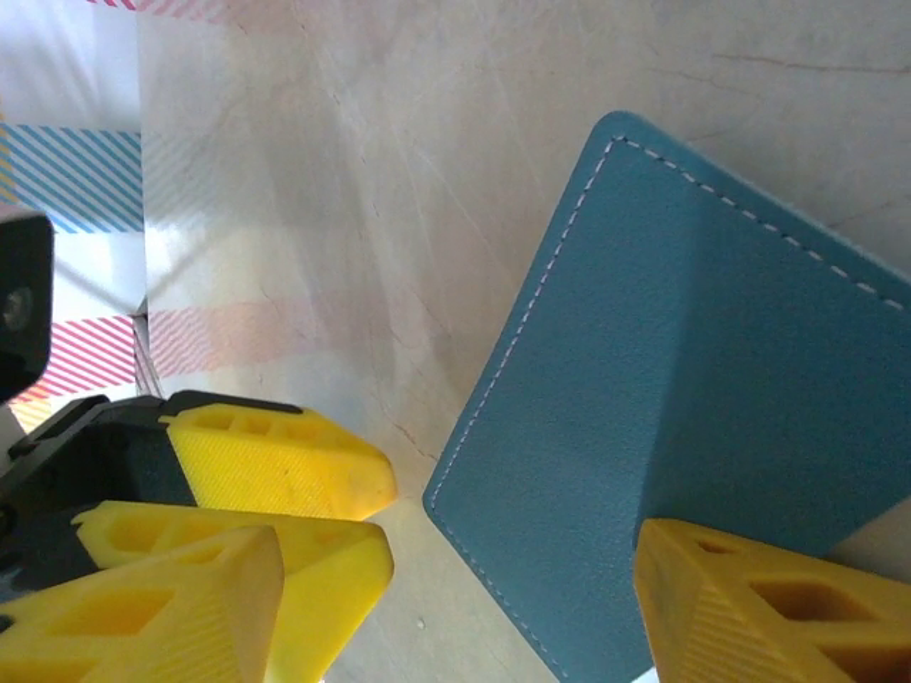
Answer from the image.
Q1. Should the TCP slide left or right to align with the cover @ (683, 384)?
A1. right

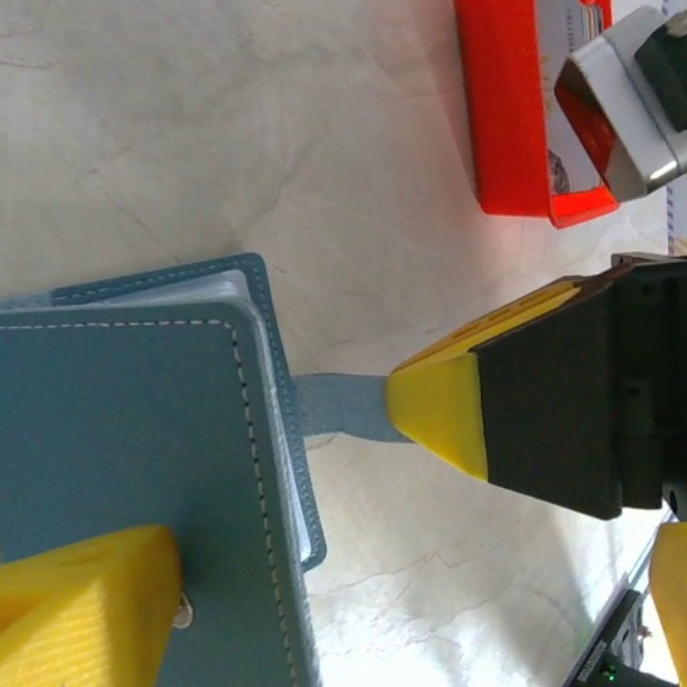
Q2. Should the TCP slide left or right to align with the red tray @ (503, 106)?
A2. right

